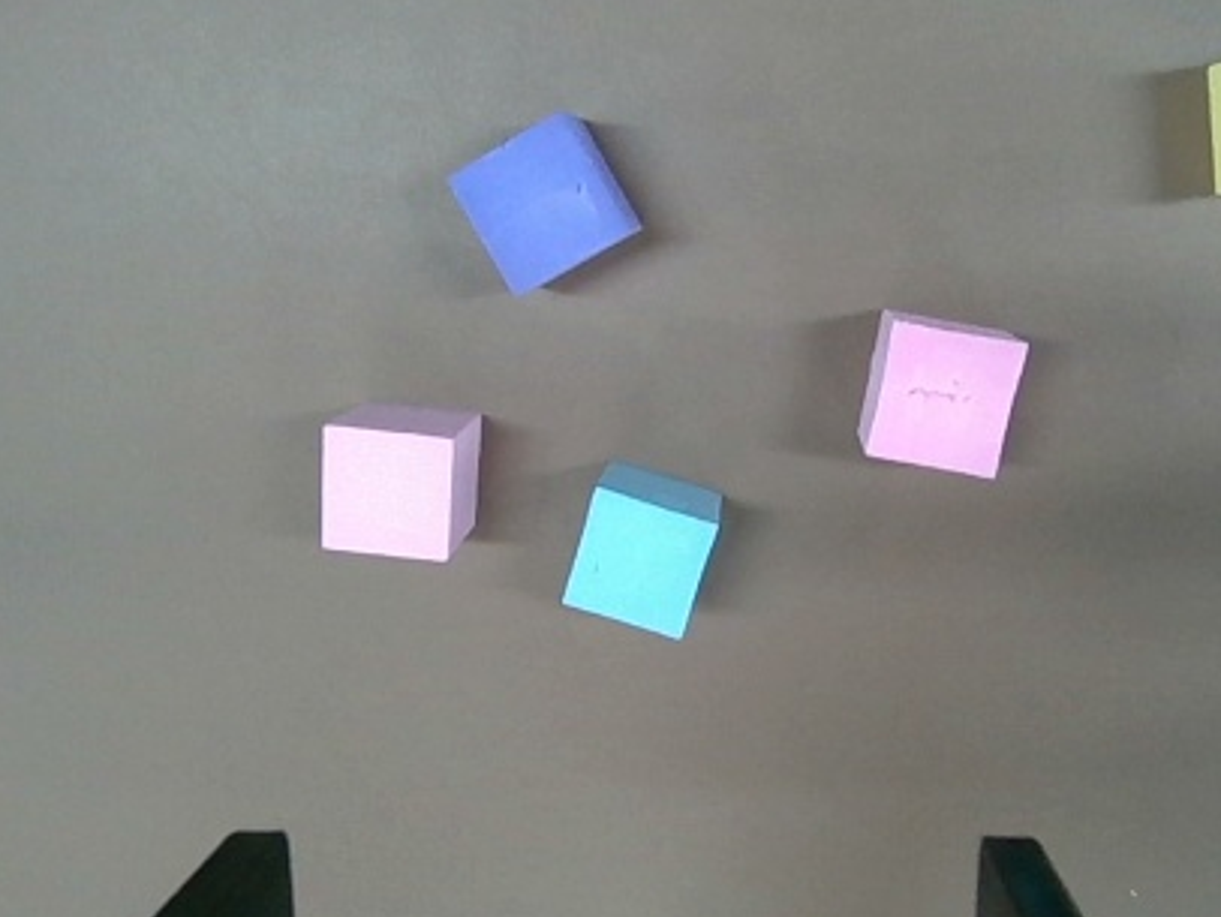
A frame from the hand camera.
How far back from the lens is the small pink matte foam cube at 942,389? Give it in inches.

20.6

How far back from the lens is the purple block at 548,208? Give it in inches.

20.1

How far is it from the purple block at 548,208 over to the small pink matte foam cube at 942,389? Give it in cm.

19.2

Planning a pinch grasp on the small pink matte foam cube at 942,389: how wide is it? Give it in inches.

2.5

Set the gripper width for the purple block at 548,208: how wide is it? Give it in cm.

6.2

